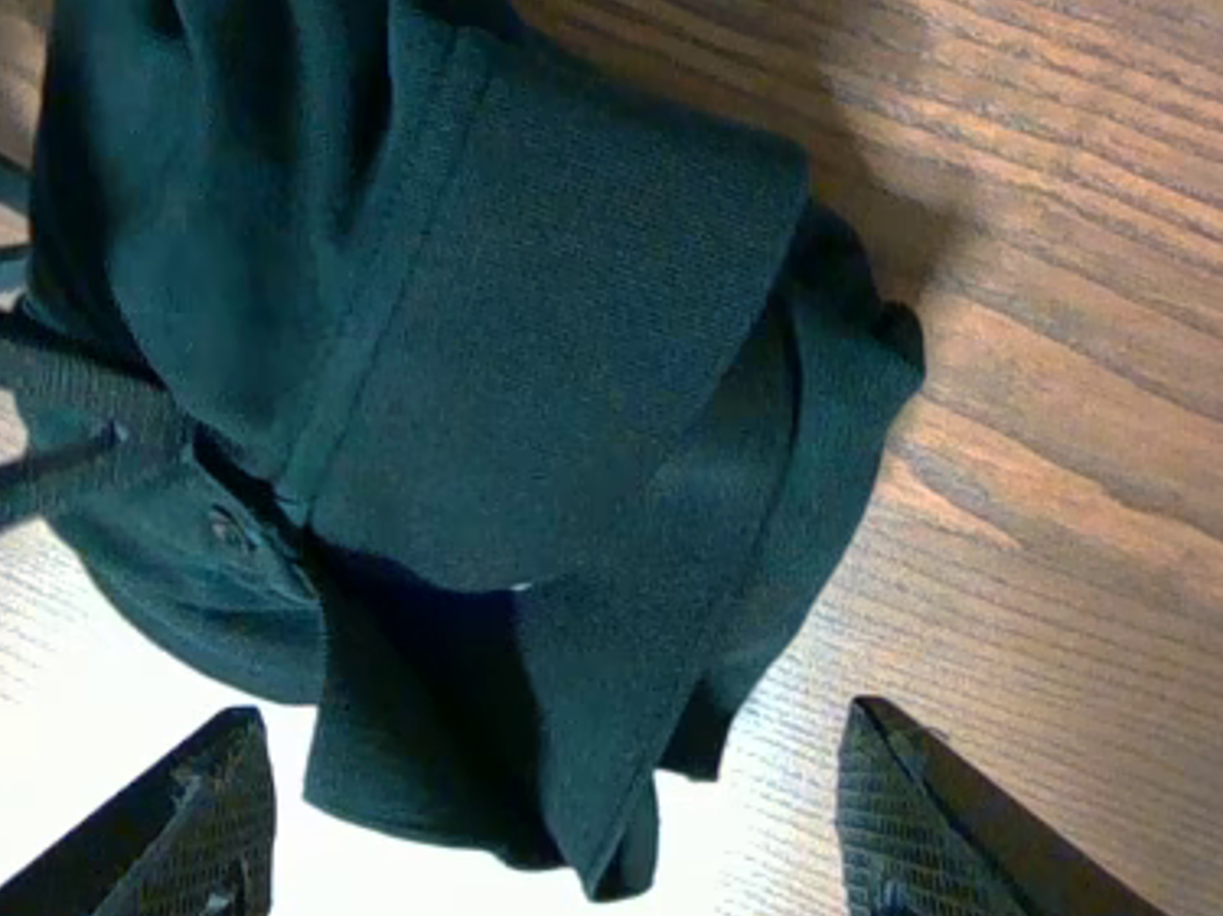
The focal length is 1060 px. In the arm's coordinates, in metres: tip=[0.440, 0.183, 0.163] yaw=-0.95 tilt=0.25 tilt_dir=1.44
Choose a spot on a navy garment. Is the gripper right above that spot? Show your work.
Navy garment: pixel (487, 291)
Where the gripper would land: (647, 472)
Gap right in the picture ≈ -0.026 m
Gap up in the picture ≈ 0.030 m
Picture right, in the arm's axes = (cos(yaw), sin(yaw)) = (cos(-0.95), sin(-0.95)) = (0.582, -0.813)
Picture up, in the arm's axes = (-sin(yaw), cos(yaw)) = (0.813, 0.582)
Move = gap right * picture right + gap up * picture up = -0.026 * (0.582, -0.813) + 0.030 * (0.813, 0.582) = (0.009, 0.039) m
Goal = tip + move = (0.440, 0.183) + (0.009, 0.039) = (0.449, 0.222) m
Distance to move = sqrt(0.009^2 + 0.039^2) = 0.040 m
Lined up (within 0.02 m)? 0.040 >= 0.02, so no
